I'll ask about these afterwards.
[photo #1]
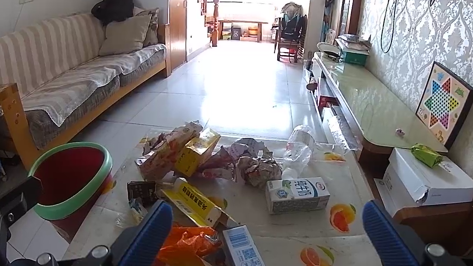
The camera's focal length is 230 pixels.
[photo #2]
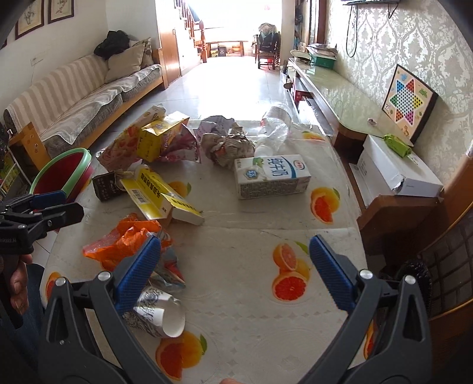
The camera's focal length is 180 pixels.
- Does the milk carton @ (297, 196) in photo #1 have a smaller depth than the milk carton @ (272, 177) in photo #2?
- No
